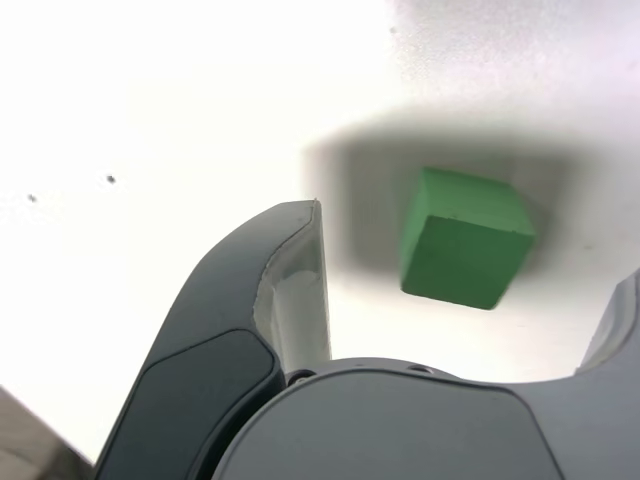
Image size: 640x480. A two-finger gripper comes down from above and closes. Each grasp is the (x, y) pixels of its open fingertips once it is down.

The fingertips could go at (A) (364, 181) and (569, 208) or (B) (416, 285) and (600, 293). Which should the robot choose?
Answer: A

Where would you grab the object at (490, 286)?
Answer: [[399, 275], [526, 154]]

